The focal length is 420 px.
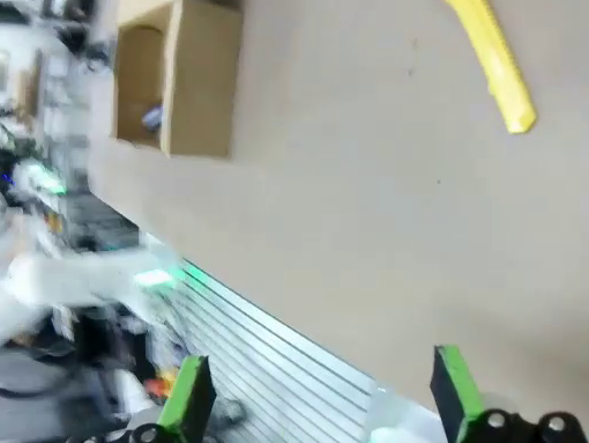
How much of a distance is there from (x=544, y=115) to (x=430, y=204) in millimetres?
111

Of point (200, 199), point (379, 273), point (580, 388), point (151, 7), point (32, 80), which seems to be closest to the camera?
point (580, 388)

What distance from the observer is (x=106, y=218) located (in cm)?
256.1

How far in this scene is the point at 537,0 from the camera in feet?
0.739

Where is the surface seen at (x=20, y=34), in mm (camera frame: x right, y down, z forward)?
(-3623, -2514, 4316)

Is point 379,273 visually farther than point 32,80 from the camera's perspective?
No

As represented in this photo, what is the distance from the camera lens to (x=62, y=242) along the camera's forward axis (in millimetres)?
2199

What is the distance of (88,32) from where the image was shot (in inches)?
158.13

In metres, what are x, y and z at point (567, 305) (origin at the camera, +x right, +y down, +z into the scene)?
(0.177, 0.053, 0.227)

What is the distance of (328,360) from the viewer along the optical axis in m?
0.591

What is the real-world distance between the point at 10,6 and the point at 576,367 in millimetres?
6266

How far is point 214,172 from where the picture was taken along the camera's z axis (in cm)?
54.3

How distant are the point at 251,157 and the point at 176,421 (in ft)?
1.317

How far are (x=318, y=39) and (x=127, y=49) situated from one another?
0.380 m

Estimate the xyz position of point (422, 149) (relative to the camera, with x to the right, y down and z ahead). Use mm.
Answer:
(98, -56, 308)

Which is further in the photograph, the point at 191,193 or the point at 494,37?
the point at 191,193

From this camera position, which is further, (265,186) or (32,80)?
(32,80)

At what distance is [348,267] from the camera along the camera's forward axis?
0.377 meters

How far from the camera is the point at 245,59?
473 mm

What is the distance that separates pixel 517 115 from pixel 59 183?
7.751 feet

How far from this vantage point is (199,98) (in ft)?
1.533

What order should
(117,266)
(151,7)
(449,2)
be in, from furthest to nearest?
(117,266)
(151,7)
(449,2)

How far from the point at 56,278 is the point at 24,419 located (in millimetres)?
3812
